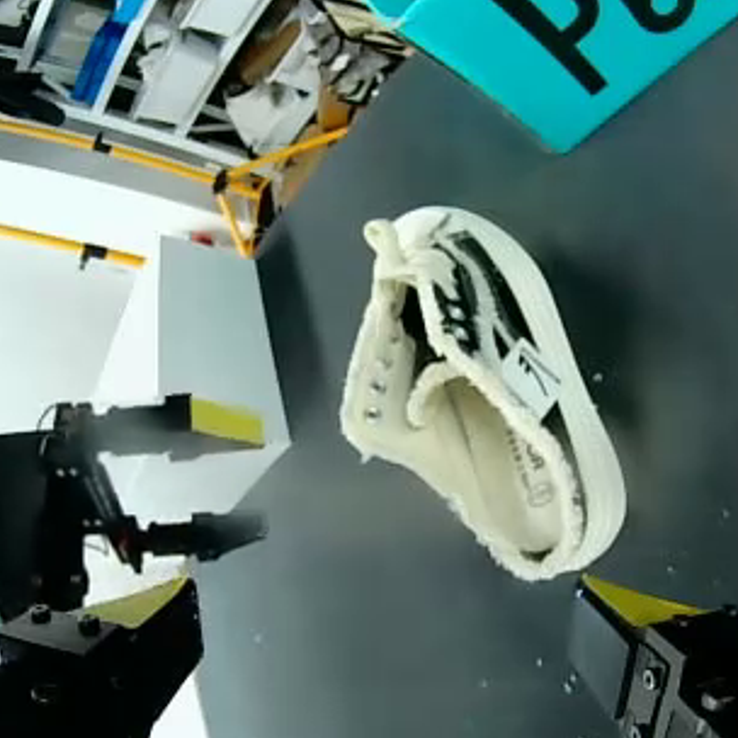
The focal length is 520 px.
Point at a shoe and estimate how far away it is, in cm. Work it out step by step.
Location: (438, 416)
Endpoints: (353, 445), (571, 356)
Apparent span = sqrt((571 - 353)^2 + (445 - 356)^2) = 235 px
Actual span ≈ 12.4 cm
Depth = focal length * actual span / apparent span = 520 * 12.4 / 235 = 27.4 cm
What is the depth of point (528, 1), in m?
0.197
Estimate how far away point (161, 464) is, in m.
0.474
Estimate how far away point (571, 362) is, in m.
0.250
